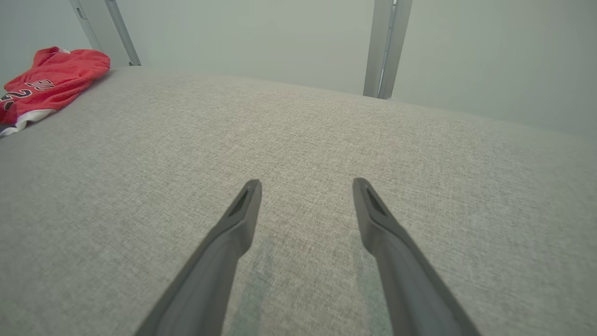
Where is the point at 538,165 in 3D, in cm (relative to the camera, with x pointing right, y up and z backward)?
(18.6, 0.1, -16.9)

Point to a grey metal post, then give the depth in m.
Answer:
(381, 45), 0.516 m

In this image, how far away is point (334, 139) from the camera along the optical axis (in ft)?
0.652

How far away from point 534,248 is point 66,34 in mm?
1231

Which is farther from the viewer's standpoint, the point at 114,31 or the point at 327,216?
the point at 114,31

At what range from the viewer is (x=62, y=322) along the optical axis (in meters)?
0.100

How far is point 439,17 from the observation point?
443 millimetres

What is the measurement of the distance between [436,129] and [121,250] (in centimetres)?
26.0

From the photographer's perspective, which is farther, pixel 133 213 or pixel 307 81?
pixel 307 81

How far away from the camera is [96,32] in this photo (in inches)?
32.60

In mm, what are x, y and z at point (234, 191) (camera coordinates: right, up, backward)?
(-42, -17, -154)

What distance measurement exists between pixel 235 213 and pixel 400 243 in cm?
5.7

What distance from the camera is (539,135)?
0.212m

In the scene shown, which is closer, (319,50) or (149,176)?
(149,176)

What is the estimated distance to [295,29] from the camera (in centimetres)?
58.2

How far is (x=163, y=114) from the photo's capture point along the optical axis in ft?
0.826

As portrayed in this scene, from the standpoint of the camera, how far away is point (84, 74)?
13.64 inches

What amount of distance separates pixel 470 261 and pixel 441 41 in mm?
510

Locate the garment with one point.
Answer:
(42, 80)
